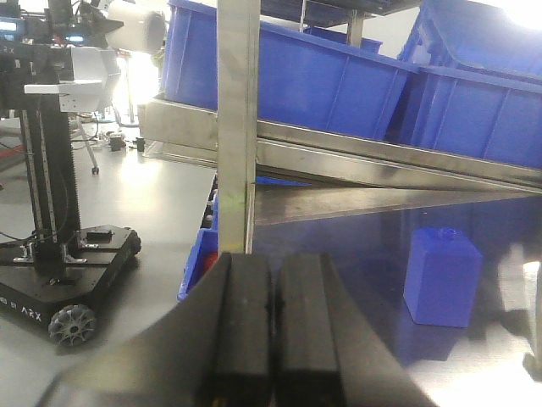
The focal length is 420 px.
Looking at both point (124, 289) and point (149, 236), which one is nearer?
point (124, 289)

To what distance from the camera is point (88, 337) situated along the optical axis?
53.93 inches

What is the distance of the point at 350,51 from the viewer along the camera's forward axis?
0.748 metres

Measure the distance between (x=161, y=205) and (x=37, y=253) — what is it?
3.071ft

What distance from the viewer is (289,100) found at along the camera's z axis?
0.766 meters

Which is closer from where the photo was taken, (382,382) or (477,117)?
(382,382)

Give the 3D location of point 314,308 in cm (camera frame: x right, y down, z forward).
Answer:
(1.1, 2.5, 8.5)

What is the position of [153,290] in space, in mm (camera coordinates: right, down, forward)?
(-417, 413, 1634)

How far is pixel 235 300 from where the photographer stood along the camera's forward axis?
89 millimetres

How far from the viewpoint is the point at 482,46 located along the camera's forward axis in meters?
0.977

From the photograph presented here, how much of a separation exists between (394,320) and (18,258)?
1630mm

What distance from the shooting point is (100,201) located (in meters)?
2.521

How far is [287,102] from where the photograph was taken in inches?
30.17

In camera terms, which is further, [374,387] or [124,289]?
[124,289]

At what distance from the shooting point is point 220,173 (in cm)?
64.4

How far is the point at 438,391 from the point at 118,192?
8.512 ft

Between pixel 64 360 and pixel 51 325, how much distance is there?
0.393 ft

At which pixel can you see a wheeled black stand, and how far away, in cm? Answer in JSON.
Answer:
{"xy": [51, 220], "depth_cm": 158.0}
